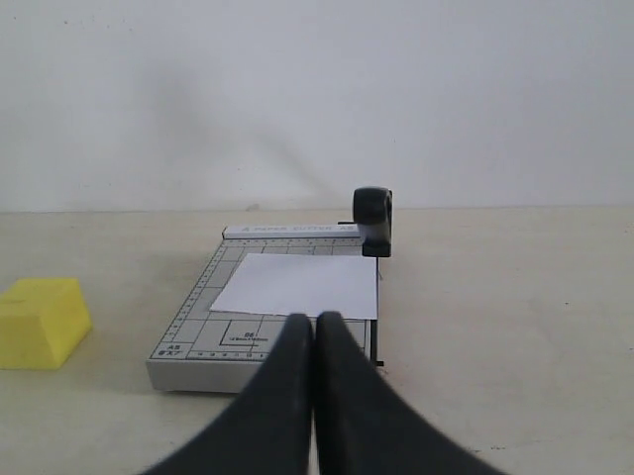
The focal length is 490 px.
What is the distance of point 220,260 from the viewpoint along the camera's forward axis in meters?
0.520

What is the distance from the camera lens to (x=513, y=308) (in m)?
0.468

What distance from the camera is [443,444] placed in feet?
0.218

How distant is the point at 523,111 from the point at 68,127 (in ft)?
2.042

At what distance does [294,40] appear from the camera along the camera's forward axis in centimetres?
61.2

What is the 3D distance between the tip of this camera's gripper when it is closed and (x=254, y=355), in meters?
0.276

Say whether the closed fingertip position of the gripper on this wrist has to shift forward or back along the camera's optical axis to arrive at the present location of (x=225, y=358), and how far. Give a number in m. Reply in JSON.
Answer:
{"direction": "forward", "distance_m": 0.261}

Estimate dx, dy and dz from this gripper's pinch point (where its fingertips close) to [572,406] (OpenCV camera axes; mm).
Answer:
(188, 106, 240)

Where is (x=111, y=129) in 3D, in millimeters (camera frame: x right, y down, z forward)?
(-292, -126, 703)

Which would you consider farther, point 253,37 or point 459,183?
point 459,183

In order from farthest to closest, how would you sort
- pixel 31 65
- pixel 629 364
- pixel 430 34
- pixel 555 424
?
pixel 31 65, pixel 430 34, pixel 629 364, pixel 555 424

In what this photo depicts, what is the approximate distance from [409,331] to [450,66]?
33.5cm

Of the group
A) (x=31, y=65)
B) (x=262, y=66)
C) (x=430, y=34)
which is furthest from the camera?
(x=31, y=65)

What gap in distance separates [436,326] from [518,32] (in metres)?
0.360

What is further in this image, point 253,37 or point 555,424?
point 253,37

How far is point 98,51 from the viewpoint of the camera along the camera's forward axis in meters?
0.656

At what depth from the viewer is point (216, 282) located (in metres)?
0.481

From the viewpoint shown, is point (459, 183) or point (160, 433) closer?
point (160, 433)

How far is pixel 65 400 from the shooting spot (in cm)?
40.6

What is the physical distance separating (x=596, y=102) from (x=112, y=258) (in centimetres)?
62.8

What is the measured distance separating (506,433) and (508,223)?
13.23 inches

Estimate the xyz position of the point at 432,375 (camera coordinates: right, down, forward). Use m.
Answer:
(0.095, 0.129, 0.398)

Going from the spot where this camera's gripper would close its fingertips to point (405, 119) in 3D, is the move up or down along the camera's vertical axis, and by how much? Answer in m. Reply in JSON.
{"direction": "up", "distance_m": 0.159}

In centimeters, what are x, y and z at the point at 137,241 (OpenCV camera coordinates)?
(-24.0, 3.4, 66.1)

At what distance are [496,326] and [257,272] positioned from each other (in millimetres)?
232

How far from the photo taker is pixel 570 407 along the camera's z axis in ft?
1.181

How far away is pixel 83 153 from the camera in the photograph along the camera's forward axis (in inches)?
28.64
